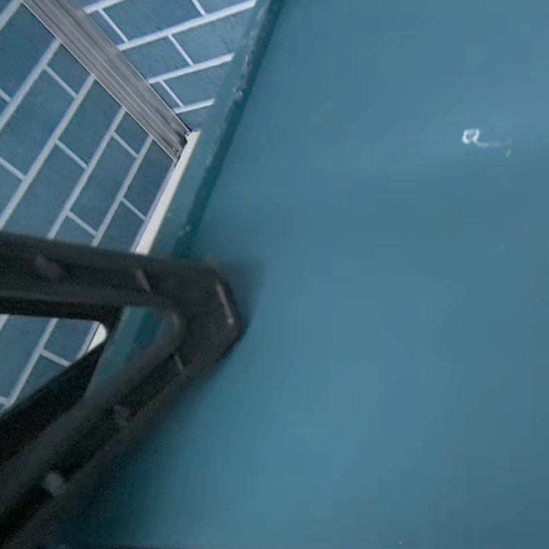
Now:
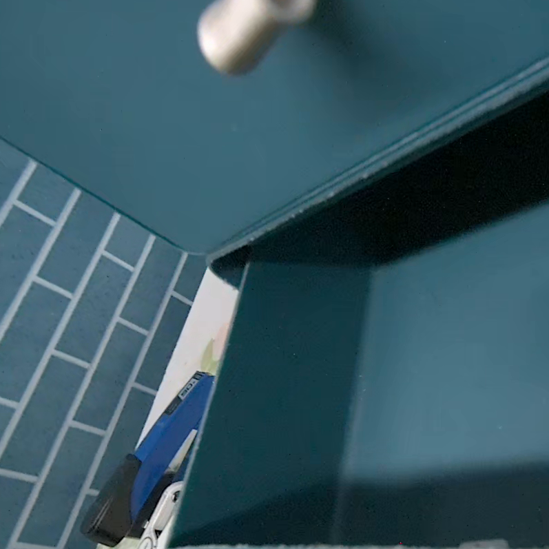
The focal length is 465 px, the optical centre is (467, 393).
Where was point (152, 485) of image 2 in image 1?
out of view
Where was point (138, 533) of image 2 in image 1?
out of view
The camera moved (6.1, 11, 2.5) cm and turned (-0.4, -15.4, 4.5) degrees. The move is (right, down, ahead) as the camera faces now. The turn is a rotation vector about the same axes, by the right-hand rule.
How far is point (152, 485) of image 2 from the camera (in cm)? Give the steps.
Match in image 1: out of view, so can't triangulate
Depth by eye ~ 38.0 cm
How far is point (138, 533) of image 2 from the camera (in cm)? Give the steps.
Match in image 1: out of view, so can't triangulate
Depth by eye ~ 38.3 cm
